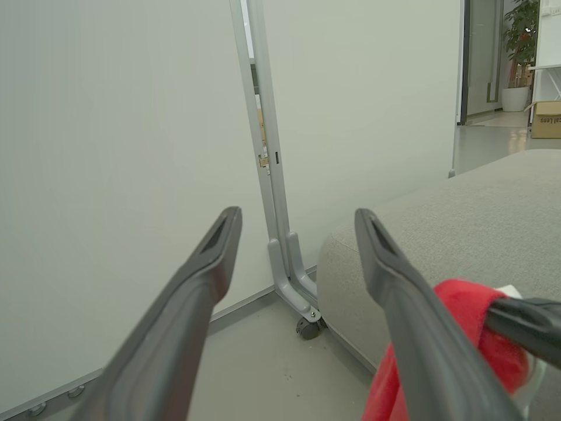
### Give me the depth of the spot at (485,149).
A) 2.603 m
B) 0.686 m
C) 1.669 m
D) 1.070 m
A

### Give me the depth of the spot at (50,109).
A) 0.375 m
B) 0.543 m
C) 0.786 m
B

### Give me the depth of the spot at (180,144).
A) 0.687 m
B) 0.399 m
A

